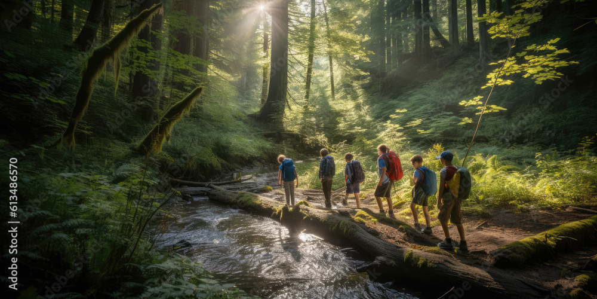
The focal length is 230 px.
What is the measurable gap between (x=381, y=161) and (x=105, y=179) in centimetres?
604

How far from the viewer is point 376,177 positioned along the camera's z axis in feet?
34.3

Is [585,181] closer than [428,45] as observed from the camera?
Yes

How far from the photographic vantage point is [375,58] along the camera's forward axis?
33375 mm

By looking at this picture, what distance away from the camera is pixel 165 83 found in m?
11.9

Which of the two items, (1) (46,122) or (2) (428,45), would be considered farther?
(2) (428,45)

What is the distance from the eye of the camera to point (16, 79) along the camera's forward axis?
495 cm

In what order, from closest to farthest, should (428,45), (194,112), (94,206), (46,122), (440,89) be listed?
1. (94,206)
2. (46,122)
3. (194,112)
4. (440,89)
5. (428,45)

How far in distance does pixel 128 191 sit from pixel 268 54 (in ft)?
56.9

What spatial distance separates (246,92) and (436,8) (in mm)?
27689

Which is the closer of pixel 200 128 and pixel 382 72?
pixel 200 128

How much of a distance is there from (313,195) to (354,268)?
15.7 feet

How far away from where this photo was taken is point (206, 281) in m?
2.89

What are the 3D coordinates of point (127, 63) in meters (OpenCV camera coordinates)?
(-5.77, -2.91, 7.85)

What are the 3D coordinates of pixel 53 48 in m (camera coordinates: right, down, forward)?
(-7.18, -2.95, 6.82)

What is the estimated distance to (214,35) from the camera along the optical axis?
19234mm

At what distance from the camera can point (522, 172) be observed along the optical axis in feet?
26.5

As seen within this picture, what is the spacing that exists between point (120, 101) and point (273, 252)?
8267 millimetres

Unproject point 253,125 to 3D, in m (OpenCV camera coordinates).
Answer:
(-3.33, -1.74, 17.22)

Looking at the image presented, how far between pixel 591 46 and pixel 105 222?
19803mm

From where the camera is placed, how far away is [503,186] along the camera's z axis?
6.43m

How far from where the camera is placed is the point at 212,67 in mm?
18969

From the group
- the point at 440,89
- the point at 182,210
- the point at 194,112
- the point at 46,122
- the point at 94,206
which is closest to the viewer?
the point at 94,206
